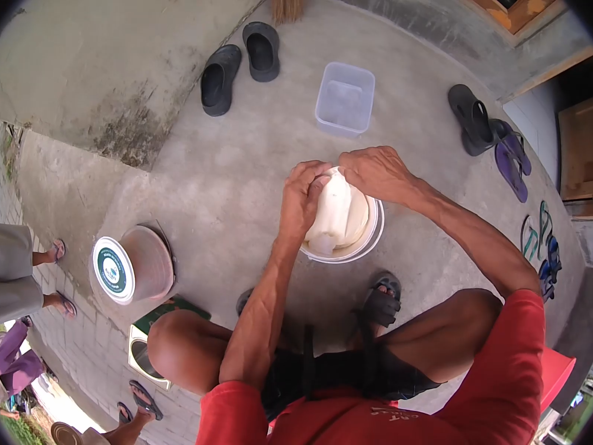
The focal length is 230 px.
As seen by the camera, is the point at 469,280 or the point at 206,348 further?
the point at 469,280

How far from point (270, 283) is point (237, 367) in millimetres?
134

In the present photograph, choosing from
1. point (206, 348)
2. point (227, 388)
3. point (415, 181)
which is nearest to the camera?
point (227, 388)

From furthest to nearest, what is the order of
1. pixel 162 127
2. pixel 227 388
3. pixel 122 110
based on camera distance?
pixel 162 127, pixel 122 110, pixel 227 388

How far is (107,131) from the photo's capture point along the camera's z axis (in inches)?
13.74

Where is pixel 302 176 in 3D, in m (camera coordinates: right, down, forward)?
(0.010, -0.073, 0.358)

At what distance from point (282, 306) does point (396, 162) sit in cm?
27.6

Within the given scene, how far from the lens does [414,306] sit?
61.6 centimetres

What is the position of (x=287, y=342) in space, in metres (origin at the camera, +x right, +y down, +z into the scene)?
(-0.024, 0.335, 0.579)

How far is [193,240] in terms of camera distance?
0.624m

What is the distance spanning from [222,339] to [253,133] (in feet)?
1.684

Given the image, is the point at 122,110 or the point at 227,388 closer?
the point at 227,388

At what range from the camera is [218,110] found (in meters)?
0.563

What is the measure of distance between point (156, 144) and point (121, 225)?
1.087 ft

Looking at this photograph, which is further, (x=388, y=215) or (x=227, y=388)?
(x=388, y=215)

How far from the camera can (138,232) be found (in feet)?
1.838

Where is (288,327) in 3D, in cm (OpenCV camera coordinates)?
(-2.4, 30.5, 62.0)

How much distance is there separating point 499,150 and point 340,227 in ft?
2.441

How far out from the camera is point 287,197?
36.1 centimetres

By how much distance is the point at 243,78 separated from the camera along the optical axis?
580 mm

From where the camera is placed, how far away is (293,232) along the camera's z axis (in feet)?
1.176

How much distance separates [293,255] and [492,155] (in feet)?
2.664

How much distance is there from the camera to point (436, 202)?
10.61 inches
